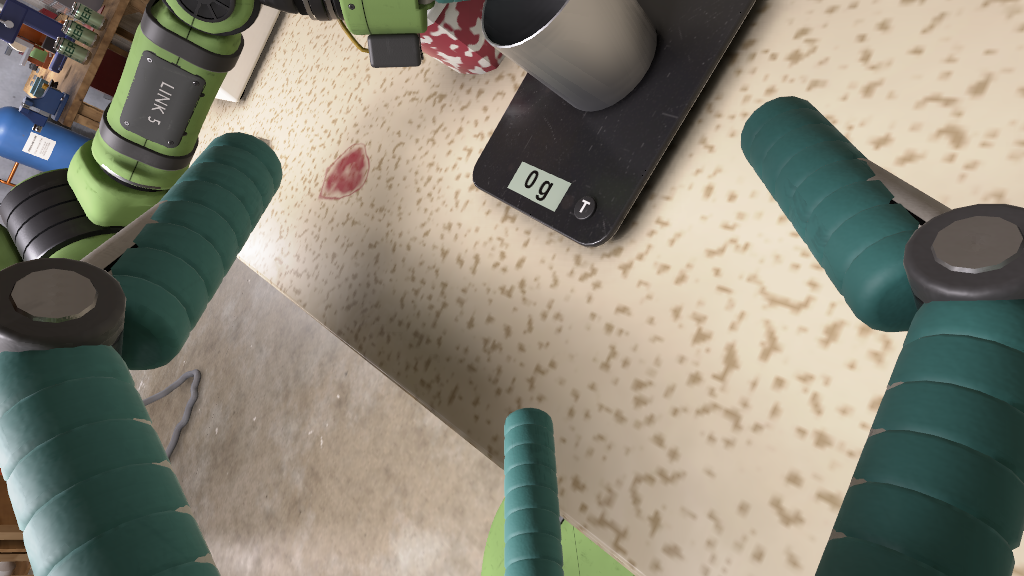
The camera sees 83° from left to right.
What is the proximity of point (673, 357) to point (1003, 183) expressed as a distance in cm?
17.9

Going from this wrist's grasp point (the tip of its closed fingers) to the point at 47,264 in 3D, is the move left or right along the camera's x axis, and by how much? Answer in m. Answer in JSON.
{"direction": "left", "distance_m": 0.057}

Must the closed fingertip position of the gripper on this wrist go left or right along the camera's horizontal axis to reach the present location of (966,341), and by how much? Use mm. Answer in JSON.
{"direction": "right", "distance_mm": 45}

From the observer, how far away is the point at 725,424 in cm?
31.9

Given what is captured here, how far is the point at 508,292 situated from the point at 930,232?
0.393m

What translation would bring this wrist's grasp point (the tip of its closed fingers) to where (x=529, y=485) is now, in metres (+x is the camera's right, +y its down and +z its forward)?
(0.003, 0.055, 0.016)

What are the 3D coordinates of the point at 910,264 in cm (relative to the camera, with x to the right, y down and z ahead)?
(4.6, -0.3, 6.7)

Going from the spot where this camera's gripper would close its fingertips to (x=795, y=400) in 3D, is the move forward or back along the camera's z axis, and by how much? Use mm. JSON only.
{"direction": "forward", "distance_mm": 171}

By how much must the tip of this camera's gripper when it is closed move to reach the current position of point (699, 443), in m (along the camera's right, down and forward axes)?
(0.104, 0.093, 0.196)

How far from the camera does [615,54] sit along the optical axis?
38.2cm

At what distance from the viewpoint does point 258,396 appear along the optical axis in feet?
8.079

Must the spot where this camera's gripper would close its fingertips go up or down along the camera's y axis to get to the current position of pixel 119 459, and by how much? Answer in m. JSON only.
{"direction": "down", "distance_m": 0.024}

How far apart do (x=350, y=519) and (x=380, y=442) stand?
0.257 metres

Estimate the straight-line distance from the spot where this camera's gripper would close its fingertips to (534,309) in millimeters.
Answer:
306

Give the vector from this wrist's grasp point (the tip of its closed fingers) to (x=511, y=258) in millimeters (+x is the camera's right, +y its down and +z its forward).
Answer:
(-1, -18, 337)

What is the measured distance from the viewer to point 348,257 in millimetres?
629

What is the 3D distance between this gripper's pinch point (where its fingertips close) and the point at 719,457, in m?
0.238

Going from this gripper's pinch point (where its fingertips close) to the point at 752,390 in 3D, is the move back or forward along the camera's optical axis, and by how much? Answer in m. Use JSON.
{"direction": "forward", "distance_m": 0.186}

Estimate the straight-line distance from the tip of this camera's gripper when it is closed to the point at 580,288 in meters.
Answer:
0.287

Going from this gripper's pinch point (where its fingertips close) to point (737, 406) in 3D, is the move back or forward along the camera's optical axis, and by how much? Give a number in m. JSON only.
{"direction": "forward", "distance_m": 0.188}
